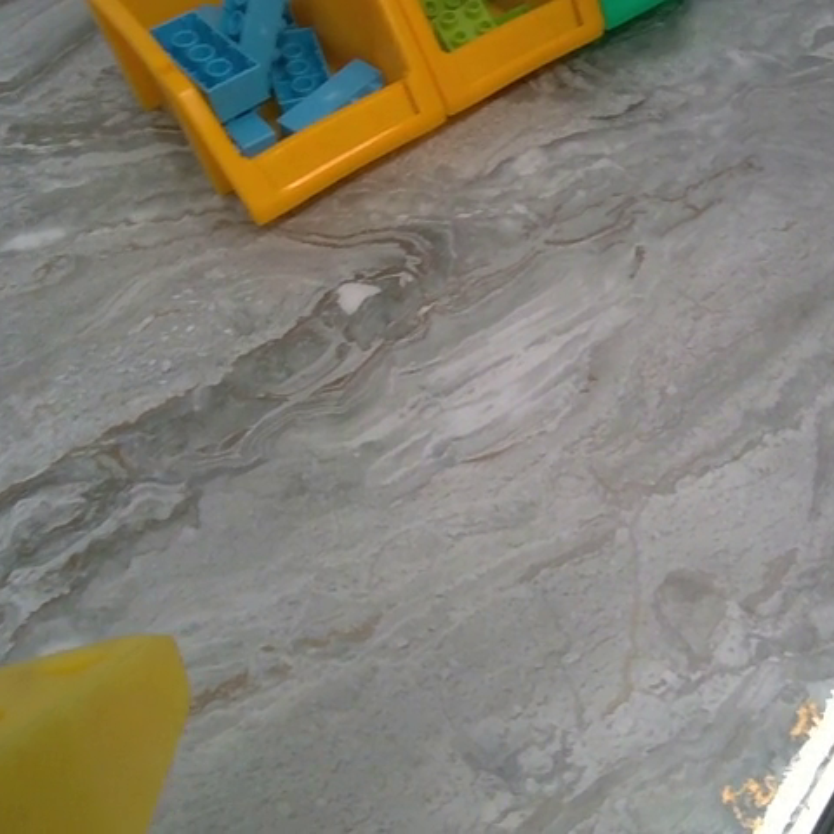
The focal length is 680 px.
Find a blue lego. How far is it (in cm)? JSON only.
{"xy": [358, 79], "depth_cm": 37.1}
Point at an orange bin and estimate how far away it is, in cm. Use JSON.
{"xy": [370, 30], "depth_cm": 36.1}
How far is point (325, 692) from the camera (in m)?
0.261
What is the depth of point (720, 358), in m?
0.336
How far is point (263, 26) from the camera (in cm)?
37.5
